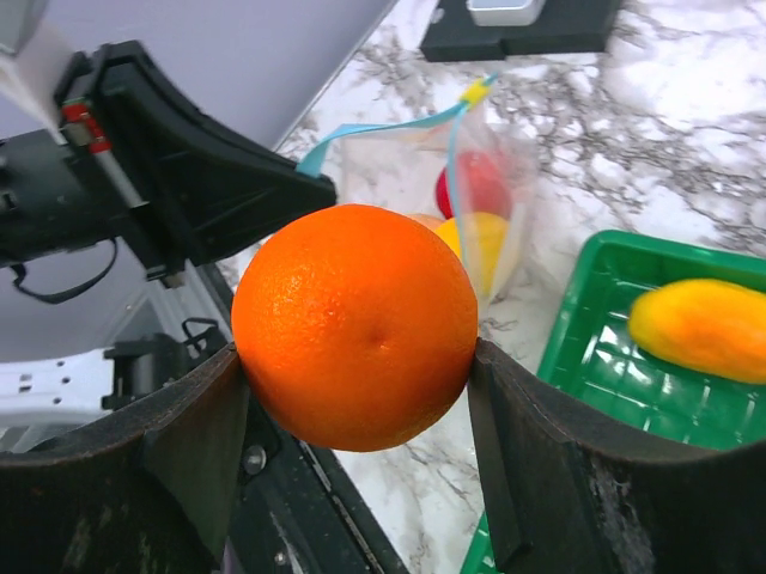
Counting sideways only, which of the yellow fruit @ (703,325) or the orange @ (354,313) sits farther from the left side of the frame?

the yellow fruit

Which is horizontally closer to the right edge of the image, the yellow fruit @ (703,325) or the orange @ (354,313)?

the yellow fruit

